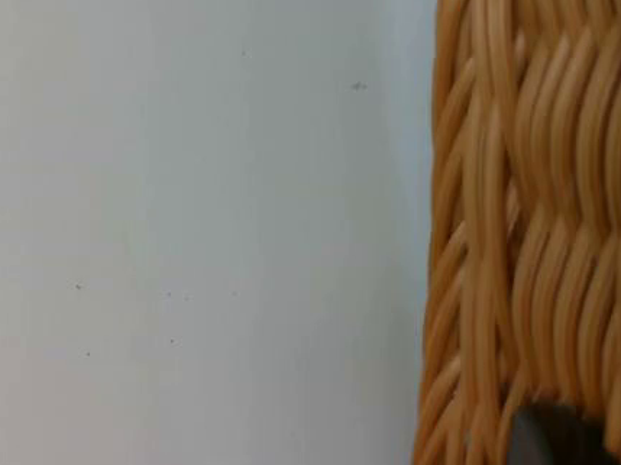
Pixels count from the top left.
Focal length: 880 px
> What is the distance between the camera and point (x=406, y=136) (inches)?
Maybe 13.1 inches.
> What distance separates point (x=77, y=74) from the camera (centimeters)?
Estimated at 26.3 centimeters.
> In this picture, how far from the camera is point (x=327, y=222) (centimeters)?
It's about 31.6 centimeters away.
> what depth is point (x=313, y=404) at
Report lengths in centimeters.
It's roughly 31.9 centimeters from the lens.
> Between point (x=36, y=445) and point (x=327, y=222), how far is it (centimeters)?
Just about 12.1 centimeters.
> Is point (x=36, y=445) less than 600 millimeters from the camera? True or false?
True.
